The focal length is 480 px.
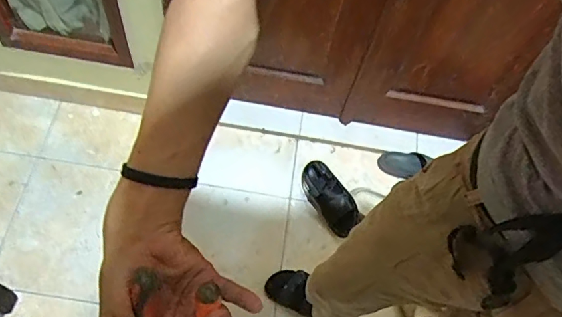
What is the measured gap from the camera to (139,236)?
39.4 centimetres

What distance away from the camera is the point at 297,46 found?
1.416 m

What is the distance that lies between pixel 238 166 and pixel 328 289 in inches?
31.88

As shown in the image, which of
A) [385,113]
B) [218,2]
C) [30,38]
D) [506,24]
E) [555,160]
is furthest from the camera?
[385,113]

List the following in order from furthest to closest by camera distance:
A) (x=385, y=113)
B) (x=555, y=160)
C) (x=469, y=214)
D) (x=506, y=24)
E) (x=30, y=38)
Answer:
(x=385, y=113)
(x=30, y=38)
(x=506, y=24)
(x=469, y=214)
(x=555, y=160)

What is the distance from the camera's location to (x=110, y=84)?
4.930 ft

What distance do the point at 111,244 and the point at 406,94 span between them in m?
1.284

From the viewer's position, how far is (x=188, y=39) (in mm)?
372

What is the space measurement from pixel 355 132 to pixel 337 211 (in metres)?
0.344

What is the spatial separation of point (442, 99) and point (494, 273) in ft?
3.592

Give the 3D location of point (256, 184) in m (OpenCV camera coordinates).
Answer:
(-0.079, 0.085, 1.571)

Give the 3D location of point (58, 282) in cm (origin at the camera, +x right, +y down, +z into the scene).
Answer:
(-62.7, 34.8, 134.2)

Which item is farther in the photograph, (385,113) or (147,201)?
(385,113)

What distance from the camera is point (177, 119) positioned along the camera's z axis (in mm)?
391

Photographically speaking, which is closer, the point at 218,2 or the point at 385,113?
the point at 218,2

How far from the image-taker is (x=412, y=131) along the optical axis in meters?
1.702

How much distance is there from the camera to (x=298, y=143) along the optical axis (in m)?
1.656

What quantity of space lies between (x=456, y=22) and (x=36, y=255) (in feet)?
4.347

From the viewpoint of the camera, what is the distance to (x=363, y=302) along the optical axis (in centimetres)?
88.7

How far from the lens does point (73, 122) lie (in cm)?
163.6

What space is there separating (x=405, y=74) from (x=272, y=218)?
0.603 meters

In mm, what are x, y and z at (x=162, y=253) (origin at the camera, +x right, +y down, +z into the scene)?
(-100, 80, 404)

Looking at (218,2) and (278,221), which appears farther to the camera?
(278,221)
